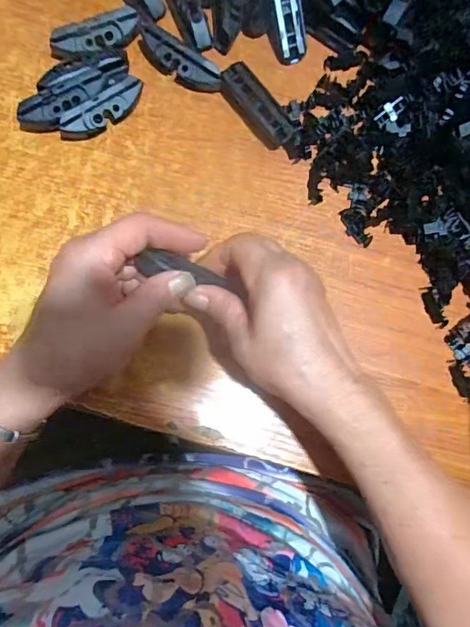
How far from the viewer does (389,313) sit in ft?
1.204

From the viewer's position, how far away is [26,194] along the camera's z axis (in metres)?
0.350

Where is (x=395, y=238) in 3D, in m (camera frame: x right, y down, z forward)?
(0.132, -0.060, 0.376)

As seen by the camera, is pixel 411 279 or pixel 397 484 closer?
pixel 397 484

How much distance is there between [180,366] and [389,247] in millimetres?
196

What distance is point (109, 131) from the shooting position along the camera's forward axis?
36.5 centimetres

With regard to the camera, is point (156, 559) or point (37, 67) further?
point (37, 67)

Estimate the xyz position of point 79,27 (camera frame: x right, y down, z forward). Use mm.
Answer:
(-120, -218, 357)

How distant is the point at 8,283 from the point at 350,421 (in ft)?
0.874

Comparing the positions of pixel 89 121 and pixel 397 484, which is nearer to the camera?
pixel 397 484

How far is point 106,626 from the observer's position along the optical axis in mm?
196

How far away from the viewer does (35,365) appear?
0.241 metres

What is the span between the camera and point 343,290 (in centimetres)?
36.7

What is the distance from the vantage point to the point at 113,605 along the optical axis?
0.209m

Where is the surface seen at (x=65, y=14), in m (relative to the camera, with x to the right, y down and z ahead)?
(-0.138, -0.241, 0.379)

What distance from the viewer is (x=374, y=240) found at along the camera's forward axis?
0.374 metres

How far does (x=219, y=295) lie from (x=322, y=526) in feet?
0.790

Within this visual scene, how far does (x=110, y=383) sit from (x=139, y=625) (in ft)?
0.551

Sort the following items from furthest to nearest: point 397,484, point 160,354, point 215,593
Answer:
point 160,354
point 397,484
point 215,593

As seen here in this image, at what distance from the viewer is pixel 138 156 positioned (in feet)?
1.197

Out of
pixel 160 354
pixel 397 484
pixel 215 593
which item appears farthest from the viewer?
pixel 160 354

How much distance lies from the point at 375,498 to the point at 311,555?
0.113 meters

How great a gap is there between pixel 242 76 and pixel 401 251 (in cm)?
19.0
